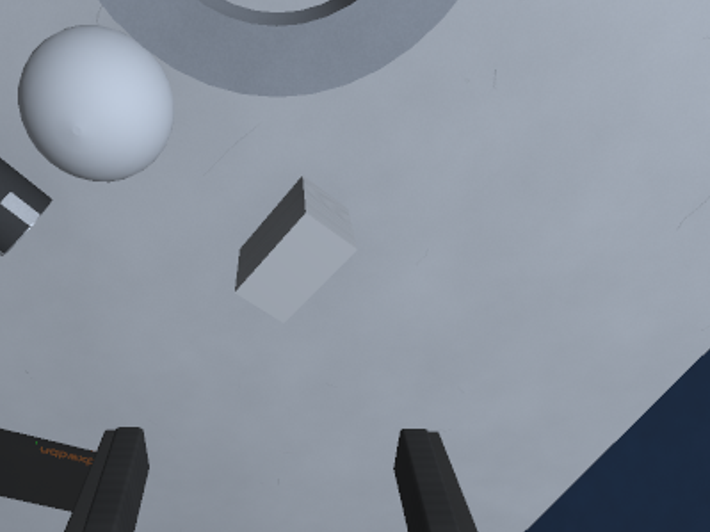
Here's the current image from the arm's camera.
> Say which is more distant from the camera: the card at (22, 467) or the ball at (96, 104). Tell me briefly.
Farther: the card
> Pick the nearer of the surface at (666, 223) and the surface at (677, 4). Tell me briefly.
Pretty sure it's the surface at (677, 4).
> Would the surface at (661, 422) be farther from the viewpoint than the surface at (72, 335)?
Yes
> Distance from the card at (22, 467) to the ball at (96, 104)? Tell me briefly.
Roughly 8.5 in in a straight line.
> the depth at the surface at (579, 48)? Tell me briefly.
Its depth is about 7.3 in.
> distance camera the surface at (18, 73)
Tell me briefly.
6.5 in from the camera.
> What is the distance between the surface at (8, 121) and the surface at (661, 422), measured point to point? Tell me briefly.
Roughly 18.0 in in a straight line.
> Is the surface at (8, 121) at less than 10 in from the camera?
Yes
